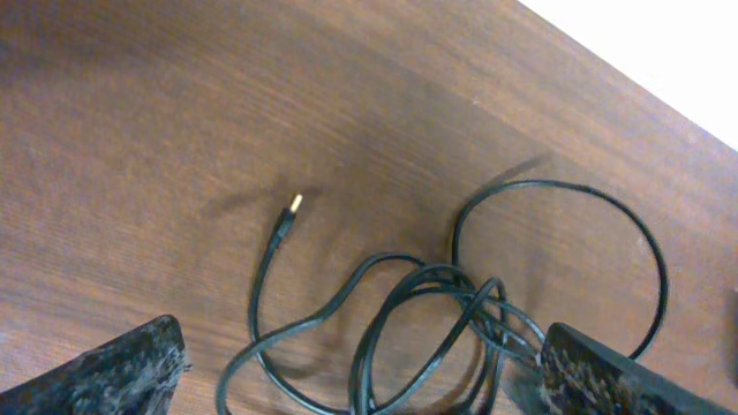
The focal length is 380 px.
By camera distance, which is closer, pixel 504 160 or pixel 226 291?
pixel 226 291

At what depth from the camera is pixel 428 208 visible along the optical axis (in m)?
0.313

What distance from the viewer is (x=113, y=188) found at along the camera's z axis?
233 millimetres

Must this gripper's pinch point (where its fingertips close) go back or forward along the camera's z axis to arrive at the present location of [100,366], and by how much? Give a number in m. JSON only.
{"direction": "back", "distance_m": 0.029}

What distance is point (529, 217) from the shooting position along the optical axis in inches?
13.78

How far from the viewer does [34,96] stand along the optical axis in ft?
0.747

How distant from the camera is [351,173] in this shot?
0.294 metres

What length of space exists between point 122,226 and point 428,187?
0.729ft

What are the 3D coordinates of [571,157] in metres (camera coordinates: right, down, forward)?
(0.208, -0.053, 0.385)

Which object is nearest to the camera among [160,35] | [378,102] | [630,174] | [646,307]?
[160,35]

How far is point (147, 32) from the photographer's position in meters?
0.259

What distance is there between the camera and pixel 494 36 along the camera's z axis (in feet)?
1.239

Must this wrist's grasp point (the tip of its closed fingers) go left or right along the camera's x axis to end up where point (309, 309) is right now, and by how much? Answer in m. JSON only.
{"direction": "left", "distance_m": 0.042}

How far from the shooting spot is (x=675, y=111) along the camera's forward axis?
46.6cm

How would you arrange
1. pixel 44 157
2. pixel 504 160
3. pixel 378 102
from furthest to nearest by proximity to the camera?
pixel 504 160
pixel 378 102
pixel 44 157

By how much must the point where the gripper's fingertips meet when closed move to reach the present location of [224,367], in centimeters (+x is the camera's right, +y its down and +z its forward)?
(-9.2, 6.7, 14.1)

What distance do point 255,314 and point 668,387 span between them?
22.8 centimetres

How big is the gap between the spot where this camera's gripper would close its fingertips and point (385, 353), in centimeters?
19.6

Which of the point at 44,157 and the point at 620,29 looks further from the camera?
the point at 620,29

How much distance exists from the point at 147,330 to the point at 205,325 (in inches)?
6.79

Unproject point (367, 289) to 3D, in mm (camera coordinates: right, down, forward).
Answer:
(-2, 61, 280)

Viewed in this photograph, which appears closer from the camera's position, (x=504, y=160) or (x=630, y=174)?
(x=504, y=160)

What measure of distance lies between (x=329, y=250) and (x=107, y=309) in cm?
14.1

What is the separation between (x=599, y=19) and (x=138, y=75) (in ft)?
1.432

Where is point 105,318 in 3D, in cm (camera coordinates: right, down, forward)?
(-15.7, 6.5, 21.9)

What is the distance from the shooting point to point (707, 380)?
1.296 ft

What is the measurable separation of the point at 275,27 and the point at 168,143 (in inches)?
4.90
